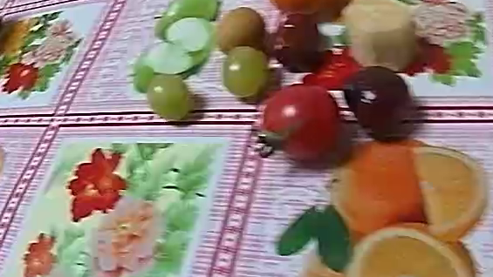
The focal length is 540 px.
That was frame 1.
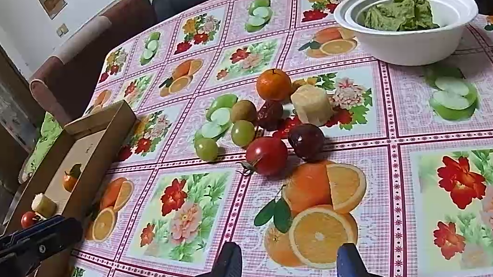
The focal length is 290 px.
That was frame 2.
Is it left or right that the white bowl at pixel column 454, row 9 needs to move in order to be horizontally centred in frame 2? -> left
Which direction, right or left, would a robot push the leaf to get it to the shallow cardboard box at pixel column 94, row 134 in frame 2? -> left
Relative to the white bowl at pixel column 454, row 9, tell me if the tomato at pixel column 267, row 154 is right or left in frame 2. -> left
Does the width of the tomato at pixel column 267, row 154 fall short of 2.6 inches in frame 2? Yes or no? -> yes
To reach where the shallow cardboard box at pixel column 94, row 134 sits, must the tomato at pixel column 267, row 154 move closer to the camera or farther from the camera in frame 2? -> farther
